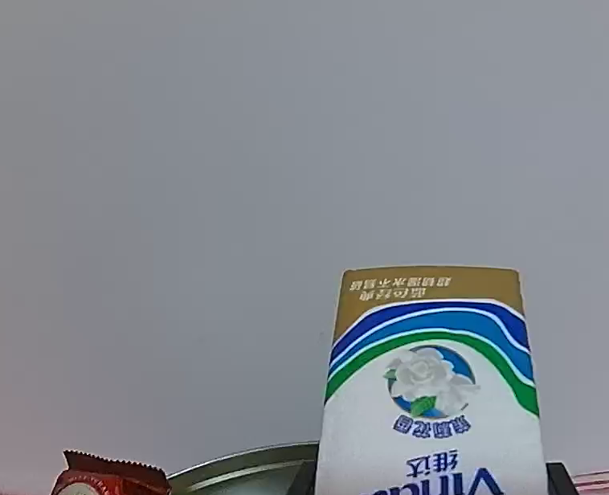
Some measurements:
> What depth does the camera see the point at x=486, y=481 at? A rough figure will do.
about 90 millimeters
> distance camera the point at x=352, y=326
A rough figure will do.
about 128 millimeters
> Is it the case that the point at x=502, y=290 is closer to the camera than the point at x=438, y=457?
no
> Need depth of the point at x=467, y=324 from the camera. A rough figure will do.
about 119 millimeters
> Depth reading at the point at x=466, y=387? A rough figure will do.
about 106 millimeters
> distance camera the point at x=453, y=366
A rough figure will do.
about 110 millimeters
